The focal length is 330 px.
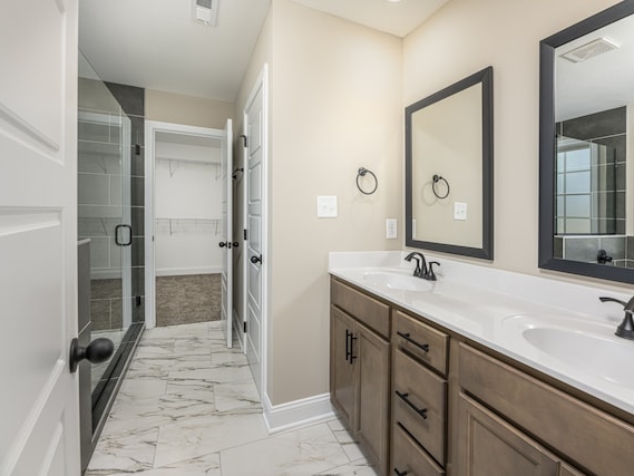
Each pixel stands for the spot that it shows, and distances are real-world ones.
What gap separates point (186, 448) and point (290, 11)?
98.5 inches

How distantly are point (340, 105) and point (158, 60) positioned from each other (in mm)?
1788

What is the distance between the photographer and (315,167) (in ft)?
6.53

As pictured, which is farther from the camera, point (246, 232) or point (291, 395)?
point (246, 232)

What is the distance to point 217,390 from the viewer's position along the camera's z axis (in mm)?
2379

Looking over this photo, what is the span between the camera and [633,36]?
3.55 feet

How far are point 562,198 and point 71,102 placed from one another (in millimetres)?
1652

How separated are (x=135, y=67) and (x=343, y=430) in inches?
130

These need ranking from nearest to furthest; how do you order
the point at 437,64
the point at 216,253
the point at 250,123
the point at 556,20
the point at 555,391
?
the point at 555,391, the point at 556,20, the point at 437,64, the point at 250,123, the point at 216,253

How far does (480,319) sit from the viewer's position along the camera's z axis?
112 cm

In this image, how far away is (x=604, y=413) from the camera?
0.66m

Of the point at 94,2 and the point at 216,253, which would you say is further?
the point at 216,253

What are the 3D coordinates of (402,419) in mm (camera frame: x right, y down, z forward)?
(353, 743, 1328)

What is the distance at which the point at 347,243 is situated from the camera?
209 centimetres

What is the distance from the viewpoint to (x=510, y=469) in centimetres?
85

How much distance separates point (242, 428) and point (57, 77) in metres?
1.93

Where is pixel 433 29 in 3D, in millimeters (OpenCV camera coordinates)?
(705, -1250, 1941)

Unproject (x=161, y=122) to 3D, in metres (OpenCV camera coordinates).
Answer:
(-1.60, -1.19, 3.43)

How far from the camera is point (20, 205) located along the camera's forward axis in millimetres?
474

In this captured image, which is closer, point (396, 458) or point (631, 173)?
point (631, 173)

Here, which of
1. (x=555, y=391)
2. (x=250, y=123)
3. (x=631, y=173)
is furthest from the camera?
(x=250, y=123)

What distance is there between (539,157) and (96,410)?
106 inches

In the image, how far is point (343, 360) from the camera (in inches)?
74.0
